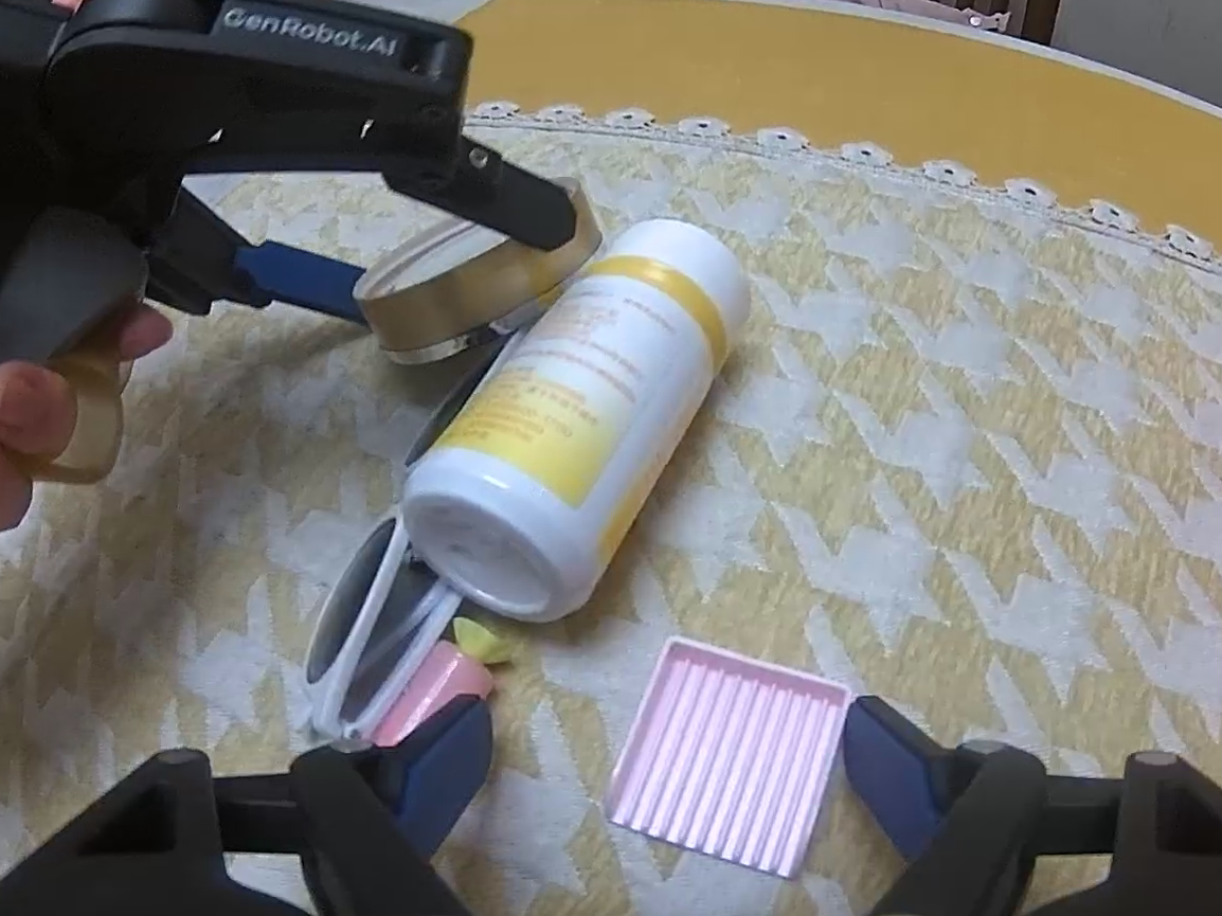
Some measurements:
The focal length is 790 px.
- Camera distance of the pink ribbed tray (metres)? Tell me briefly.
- About 0.163 m.
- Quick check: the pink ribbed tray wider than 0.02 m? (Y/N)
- Y
